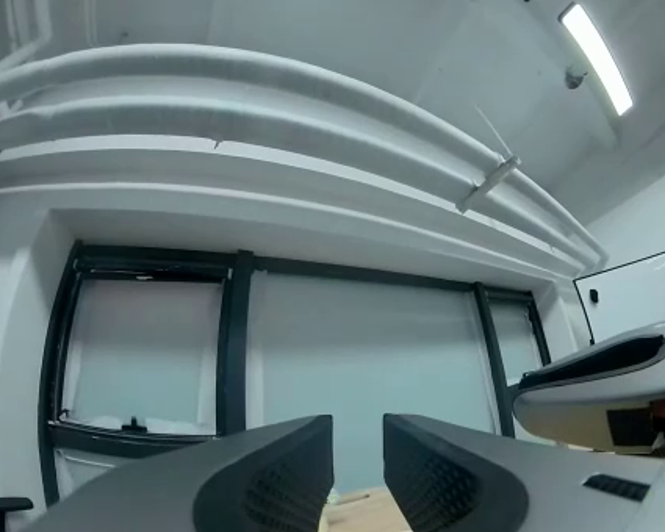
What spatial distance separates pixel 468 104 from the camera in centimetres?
175.7

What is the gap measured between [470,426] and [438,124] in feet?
5.450

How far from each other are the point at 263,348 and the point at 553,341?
242.0cm

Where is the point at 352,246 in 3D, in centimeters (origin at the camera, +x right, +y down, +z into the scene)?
(10.0, -9.9, 117.2)

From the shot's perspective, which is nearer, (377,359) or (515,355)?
(377,359)

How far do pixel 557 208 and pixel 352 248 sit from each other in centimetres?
139.7

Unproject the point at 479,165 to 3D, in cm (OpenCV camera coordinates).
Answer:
(66.4, -49.2, 94.2)

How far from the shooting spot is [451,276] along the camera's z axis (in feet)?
5.017

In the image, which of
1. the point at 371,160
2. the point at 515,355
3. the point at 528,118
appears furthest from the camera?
the point at 528,118

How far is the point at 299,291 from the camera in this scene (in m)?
1.254

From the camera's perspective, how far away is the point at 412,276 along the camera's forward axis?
1497 mm

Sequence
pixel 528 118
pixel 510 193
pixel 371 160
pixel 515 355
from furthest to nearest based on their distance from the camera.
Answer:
pixel 528 118 → pixel 515 355 → pixel 510 193 → pixel 371 160

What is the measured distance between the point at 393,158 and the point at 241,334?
1001 mm

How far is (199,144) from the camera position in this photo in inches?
35.80

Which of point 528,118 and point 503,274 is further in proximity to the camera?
point 528,118

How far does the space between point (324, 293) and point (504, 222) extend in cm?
124.0

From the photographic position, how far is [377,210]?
122.9 cm

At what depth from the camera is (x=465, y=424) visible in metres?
1.105

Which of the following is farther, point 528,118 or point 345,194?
point 528,118

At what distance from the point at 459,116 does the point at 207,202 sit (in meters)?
2.240

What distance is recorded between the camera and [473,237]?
1428 millimetres

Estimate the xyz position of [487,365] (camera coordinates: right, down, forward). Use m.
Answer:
(1.108, 0.697, 1.365)

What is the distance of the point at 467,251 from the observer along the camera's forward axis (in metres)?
1.372
